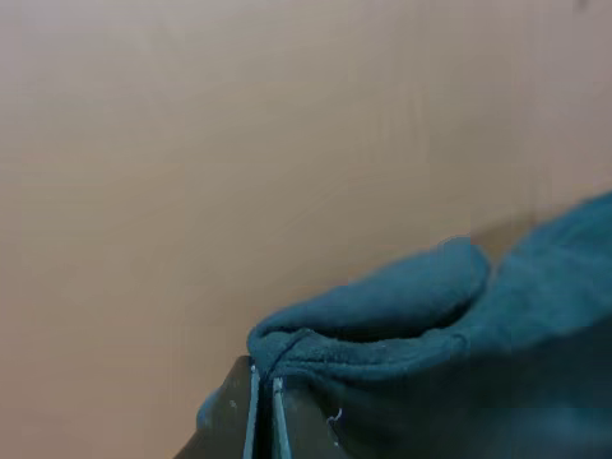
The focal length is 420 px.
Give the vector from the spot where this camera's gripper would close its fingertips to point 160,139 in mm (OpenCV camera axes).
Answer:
(-131, -120, 292)

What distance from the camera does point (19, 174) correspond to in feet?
1.207

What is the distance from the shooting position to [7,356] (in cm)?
46.7

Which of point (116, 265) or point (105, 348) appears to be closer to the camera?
point (116, 265)

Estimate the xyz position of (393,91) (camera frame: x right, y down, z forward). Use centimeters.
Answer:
(8.5, -13.7, 42.0)

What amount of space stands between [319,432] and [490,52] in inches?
17.95

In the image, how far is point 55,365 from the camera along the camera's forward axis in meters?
0.492

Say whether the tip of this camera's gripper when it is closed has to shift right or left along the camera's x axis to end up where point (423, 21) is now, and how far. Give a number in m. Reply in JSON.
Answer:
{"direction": "right", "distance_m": 0.119}

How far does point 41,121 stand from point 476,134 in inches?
17.18

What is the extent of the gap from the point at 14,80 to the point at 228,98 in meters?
0.184

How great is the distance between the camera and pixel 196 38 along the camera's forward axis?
353 millimetres

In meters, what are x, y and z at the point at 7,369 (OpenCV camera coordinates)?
(-0.370, 0.173, 0.477)

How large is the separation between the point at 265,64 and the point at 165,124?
0.358 feet

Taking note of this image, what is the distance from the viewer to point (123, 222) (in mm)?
419

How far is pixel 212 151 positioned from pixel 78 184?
135 millimetres

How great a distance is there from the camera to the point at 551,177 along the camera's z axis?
0.519 metres

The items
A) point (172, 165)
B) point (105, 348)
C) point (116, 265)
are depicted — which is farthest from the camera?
point (105, 348)

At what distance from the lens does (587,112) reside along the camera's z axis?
48.7 centimetres

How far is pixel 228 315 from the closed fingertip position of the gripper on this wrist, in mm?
435

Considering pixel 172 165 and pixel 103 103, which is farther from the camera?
pixel 172 165

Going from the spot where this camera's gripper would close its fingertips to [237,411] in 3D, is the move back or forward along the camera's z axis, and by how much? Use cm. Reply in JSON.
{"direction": "back", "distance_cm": 2.8}

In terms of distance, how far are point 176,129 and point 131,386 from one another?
14.34 inches

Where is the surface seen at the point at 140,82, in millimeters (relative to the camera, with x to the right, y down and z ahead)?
(-148, -132, 358)

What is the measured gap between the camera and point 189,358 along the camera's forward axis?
536 millimetres

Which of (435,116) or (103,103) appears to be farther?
(435,116)

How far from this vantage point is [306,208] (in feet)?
1.514

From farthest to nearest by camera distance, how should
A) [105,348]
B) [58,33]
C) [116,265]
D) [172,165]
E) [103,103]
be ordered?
[105,348], [116,265], [172,165], [103,103], [58,33]
